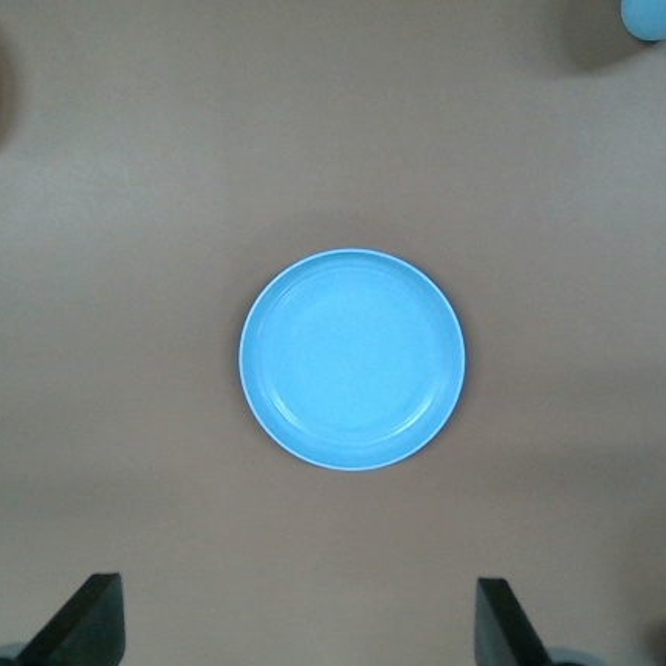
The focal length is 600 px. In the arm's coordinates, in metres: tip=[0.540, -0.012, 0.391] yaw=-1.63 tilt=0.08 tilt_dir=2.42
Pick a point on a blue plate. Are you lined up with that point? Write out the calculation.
Blue plate: at (352, 344)
Going straight down, the gripper lands at: (348, 365)
Gap right in the image ≈ 0.004 m
Gap up in the image ≈ 0.019 m
Image right, in the arm's axes = (cos(yaw), sin(yaw)) = (cos(-1.63), sin(-1.63)) = (-0.059, -0.998)
Image up, in the arm's axes = (-sin(yaw), cos(yaw)) = (0.998, -0.059)
Move = gap right × image right + gap up × image up = 0.004 × (-0.059, -0.998) + 0.019 × (0.998, -0.059) = (0.019, -0.005) m
New position = tip + move = (0.540, -0.012) + (0.019, -0.005) = (0.559, -0.017) m
Distance to move = √(0.019² + (-0.005)²) = 0.01965 m
Lined up (within 0.02 m)? 0.01965 < 0.02, so yes
